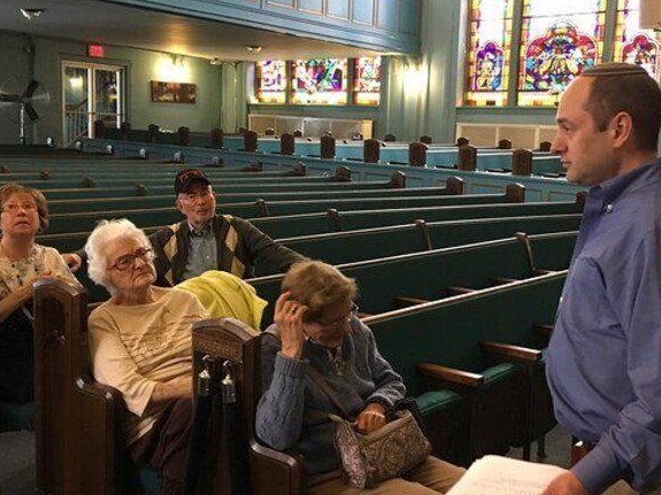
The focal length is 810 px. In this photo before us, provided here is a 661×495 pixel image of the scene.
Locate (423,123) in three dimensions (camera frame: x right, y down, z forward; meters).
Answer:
(1.90, -2.53, 16.46)

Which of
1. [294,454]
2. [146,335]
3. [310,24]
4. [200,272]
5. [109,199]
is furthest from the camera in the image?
[310,24]

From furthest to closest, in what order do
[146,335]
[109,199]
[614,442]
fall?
[109,199]
[146,335]
[614,442]

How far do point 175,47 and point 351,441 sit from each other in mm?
16396

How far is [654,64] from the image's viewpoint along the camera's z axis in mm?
13480

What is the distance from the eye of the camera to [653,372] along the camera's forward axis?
1181 mm

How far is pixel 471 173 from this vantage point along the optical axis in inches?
370

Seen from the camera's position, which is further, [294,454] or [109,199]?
[109,199]

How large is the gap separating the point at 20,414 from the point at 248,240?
1185 millimetres

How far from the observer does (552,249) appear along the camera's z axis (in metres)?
5.19

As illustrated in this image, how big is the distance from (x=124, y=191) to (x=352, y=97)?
11907 millimetres

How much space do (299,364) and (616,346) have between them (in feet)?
2.94

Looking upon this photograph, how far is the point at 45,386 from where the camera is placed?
268cm

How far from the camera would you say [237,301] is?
294 cm

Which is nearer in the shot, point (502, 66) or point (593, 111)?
point (593, 111)

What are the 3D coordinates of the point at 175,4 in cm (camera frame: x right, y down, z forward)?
(-221, -348, 1173)

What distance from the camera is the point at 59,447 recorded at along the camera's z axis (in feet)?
8.79

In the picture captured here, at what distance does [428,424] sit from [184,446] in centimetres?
90

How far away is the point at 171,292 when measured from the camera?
2.73 meters

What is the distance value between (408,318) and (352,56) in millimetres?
14178

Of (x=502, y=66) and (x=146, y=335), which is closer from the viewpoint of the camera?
(x=146, y=335)

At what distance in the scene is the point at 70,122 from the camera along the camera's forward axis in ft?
56.3

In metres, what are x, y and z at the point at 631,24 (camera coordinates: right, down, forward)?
(5.23, -3.87, 13.86)
